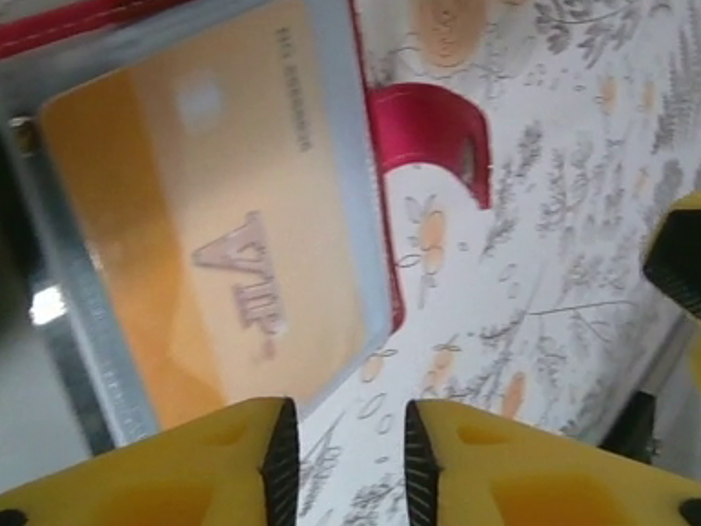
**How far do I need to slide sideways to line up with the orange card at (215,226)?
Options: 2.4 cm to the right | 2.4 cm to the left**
2.4 cm to the left

